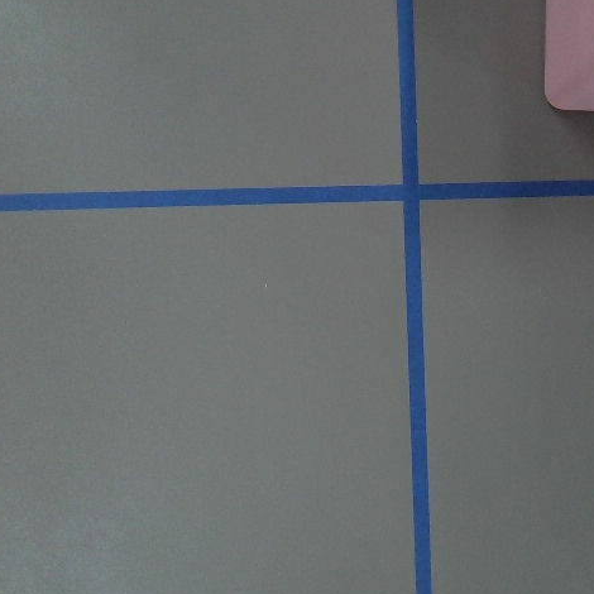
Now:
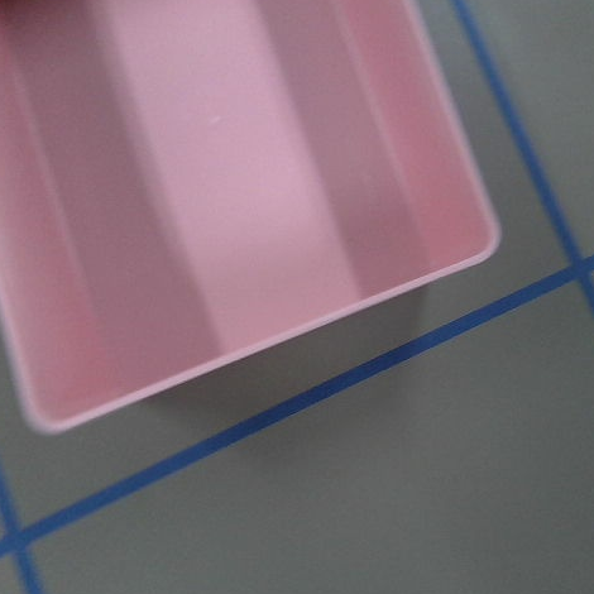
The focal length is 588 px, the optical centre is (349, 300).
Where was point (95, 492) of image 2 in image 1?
[494, 181]
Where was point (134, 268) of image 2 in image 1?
out of view
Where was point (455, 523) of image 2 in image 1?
out of view
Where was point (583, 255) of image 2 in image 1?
out of view
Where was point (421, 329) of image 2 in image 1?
out of view
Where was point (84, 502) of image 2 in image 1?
[481, 186]
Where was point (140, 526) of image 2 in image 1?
[521, 230]
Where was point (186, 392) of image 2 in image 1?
out of view
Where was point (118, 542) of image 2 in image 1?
[495, 235]
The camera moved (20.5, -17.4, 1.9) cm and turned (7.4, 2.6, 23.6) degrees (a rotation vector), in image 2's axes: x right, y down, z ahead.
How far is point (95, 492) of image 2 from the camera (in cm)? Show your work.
Same point in image 1: (494, 181)
Lens distortion: small
Without the rotation = (494, 181) rotated by (-7.4, -2.6, -23.6) degrees = (421, 216)
Parallax in x = 421 − 95 = 326 px
Pixels from centre = 421 − 349 = 72 px
Depth = (focal length × move right − pixels from centre × move ahead) ÷ parallax = (588 × 20.5 − 72 × 1.9) ÷ 326 = (12054 − 136.8) ÷ 326 = 11917.2 ÷ 326 = 36.6 cm
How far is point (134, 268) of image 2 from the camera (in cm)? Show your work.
Same point in image 1: out of view, so can't triangulate
Depth by eye ≈ 37.9 cm
